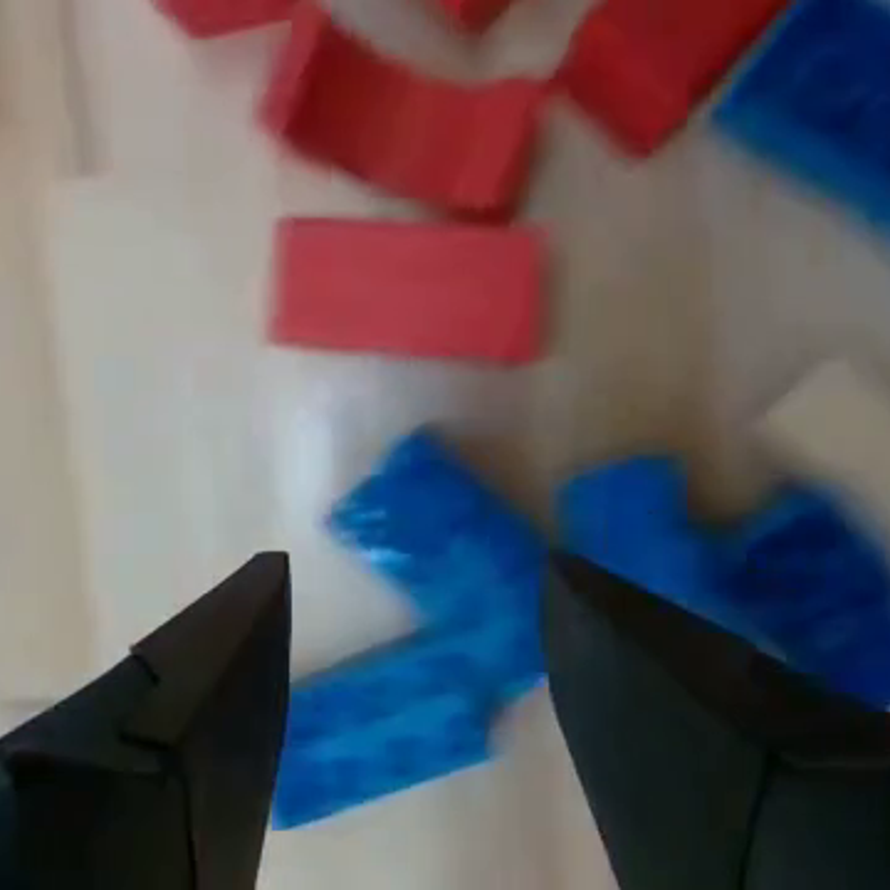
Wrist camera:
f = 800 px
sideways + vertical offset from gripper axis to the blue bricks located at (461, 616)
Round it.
0.02 m right; 0.05 m down
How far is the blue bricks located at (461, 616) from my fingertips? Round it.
0.09 m
